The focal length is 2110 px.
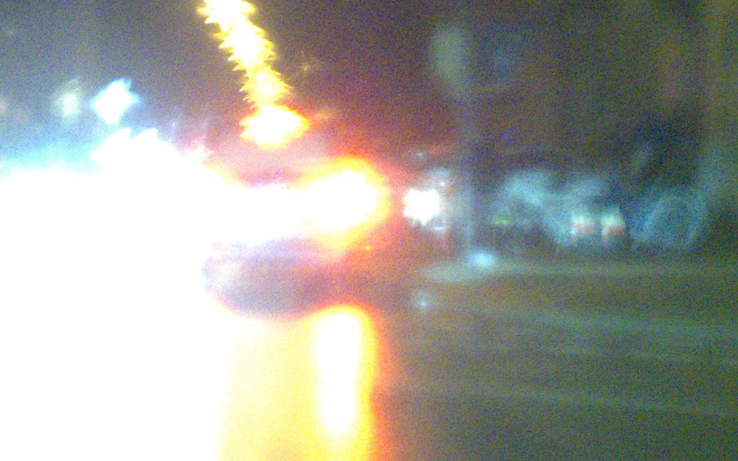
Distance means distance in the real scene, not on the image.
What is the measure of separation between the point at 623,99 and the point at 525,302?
33226mm

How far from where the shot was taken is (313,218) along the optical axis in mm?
23573

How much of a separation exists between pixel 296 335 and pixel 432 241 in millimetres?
7792

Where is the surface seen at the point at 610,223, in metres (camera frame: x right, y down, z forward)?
(3.29, -0.10, 28.79)

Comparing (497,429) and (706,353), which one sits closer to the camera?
(497,429)

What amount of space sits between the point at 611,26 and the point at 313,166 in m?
30.2

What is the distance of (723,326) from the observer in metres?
18.1

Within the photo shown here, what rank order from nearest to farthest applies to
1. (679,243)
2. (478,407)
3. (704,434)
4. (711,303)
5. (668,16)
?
(704,434) < (478,407) < (711,303) < (679,243) < (668,16)

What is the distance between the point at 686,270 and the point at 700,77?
20021 millimetres

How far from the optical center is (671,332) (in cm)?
1839

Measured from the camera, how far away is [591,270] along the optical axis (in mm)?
25595

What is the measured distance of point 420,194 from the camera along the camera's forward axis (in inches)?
1221

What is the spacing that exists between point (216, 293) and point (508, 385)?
1032cm

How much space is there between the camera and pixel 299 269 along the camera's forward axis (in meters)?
23.6

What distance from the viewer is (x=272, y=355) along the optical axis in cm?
2345

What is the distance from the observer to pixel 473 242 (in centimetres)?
3051

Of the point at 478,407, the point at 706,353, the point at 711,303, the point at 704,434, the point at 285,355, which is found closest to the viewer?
the point at 704,434

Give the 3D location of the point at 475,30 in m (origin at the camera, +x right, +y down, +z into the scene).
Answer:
(1.34, -2.51, 26.56)

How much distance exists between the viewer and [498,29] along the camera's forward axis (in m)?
26.6

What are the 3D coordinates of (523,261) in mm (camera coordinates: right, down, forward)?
(1963, 395, 26826)

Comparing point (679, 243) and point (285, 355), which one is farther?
point (679, 243)

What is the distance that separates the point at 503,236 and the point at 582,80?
107 feet

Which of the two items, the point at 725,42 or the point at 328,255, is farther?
the point at 725,42
